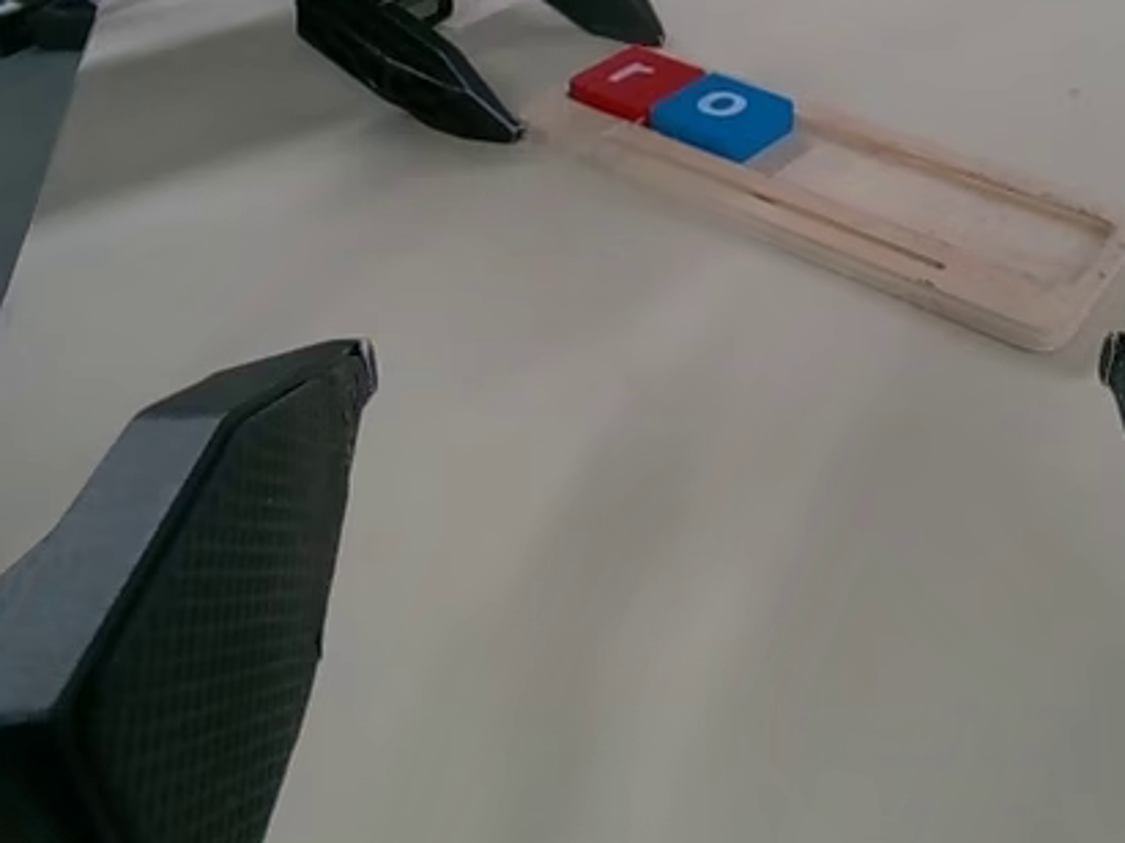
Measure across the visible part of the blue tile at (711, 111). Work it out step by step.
Actual size ≈ 3.6 cm
Edge pixels: (672, 98), (780, 136)
Size in the image = sqrt((780 - 672)^2 + (136 - 98)^2) = 114 px
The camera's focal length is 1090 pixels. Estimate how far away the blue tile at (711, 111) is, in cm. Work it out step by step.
Depth = focal length * actual size / size in the image = 1090 * 3.6 / 114 = 34.4 cm
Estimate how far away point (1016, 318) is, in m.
0.253
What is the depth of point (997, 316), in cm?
25.4
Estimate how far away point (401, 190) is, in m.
0.316
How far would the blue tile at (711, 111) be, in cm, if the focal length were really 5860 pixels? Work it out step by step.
Depth = focal length * actual size / size in the image = 5860 * 3.6 / 114 = 185.1 cm
